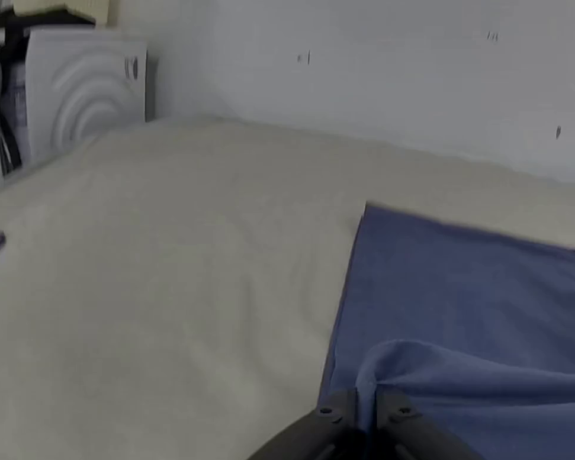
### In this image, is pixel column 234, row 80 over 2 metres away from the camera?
No.

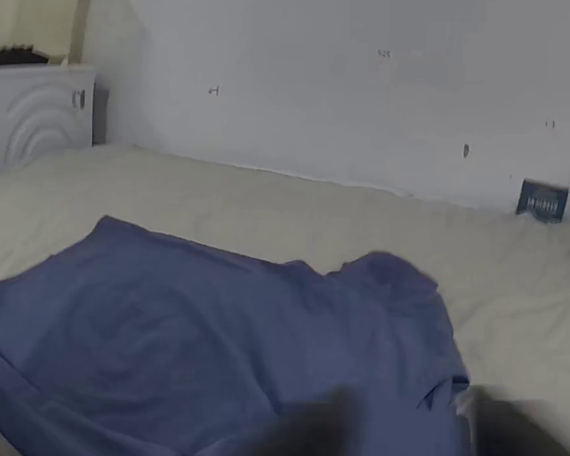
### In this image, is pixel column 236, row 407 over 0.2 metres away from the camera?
Yes.

